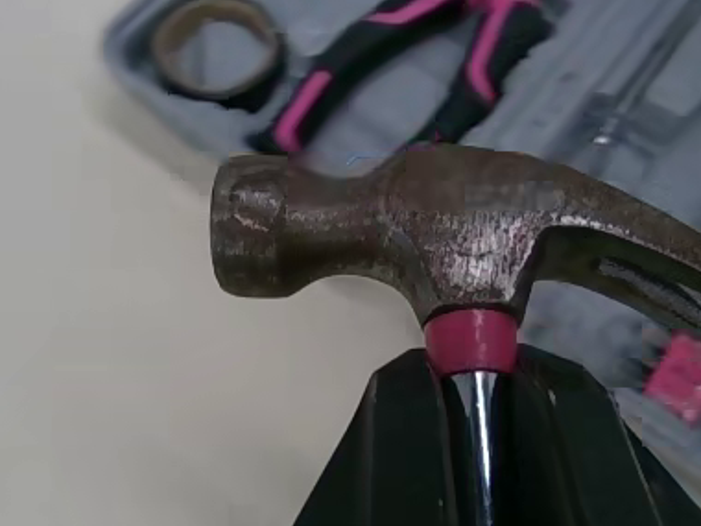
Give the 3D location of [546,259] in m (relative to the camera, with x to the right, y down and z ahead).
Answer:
(0.027, 0.000, 0.098)

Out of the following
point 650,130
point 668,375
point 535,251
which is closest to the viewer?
point 535,251

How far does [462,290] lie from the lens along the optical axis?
91 millimetres

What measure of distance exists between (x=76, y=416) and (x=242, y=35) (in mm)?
128

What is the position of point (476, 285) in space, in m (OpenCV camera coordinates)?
(0.016, 0.003, 0.091)

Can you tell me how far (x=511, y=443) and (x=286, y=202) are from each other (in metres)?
0.04

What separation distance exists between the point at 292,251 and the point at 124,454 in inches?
5.20

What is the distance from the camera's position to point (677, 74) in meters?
0.23

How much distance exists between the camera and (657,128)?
22.3 cm

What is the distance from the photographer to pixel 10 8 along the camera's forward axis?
268mm

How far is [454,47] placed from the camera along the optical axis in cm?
23.9

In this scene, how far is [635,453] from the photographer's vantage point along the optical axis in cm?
7.0

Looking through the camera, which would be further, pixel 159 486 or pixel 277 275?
pixel 159 486

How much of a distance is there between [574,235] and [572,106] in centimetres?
13.7

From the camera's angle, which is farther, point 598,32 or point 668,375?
point 598,32

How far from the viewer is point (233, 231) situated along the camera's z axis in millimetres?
101

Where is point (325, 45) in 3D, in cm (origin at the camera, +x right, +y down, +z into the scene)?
(-0.7, -6.8, 23.3)

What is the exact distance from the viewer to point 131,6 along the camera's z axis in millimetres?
239

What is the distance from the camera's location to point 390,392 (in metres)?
0.08

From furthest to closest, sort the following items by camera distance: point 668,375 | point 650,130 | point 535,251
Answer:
1. point 650,130
2. point 668,375
3. point 535,251

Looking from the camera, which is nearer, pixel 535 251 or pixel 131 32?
pixel 535 251

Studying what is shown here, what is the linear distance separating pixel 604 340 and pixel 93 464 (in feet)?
0.49

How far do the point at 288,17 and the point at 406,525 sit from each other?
212mm
